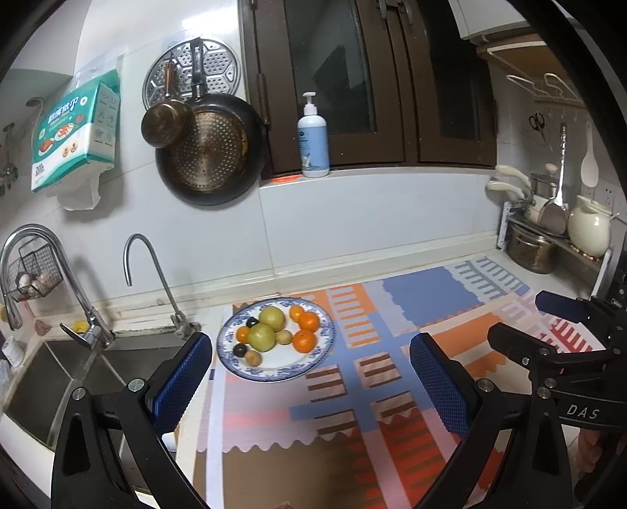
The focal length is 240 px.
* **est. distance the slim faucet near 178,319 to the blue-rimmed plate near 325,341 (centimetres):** 30.8
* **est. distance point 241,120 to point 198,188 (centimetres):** 14.7
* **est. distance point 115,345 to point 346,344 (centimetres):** 56.7
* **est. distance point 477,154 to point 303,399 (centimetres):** 79.8
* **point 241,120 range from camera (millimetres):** 350
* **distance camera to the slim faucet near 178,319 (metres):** 0.446
